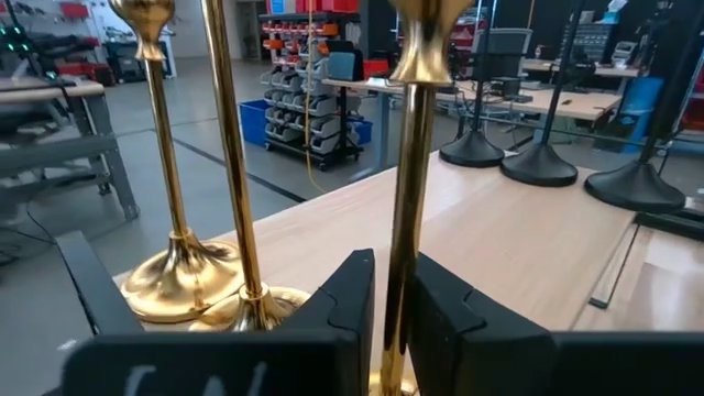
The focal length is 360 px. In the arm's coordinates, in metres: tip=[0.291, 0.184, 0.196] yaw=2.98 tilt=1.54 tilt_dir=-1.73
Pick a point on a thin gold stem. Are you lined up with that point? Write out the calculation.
Thin gold stem: pixel (406, 220)
Where the gripper would land, going straight down: (378, 395)
Gap right in the image ≈ 0.000 m
Gap up in the image ≈ -0.024 m (measured in the arm's xy plane; from this camera angle, the point appears above the landing spot)
Image right, in the arm's axes = (cos(yaw), sin(yaw)) = (cos(2.98), sin(2.98)) = (-0.987, 0.161)
Image up, in the arm's axes = (-sin(yaw), cos(yaw)) = (-0.161, -0.987)
Move = gap right × image right + gap up × image up = 0.000 × (-0.987, 0.161) + (-0.024) × (-0.161, -0.987) = (0.004, 0.024) m
Goal = tip + move = (0.291, 0.184) + (0.004, 0.024) = (0.295, 0.208) m
Distance to move = √(0.004² + 0.024²) = 0.024 m
Lined up (within 0.02 m)? 0.024 ≥ 0.02, so no
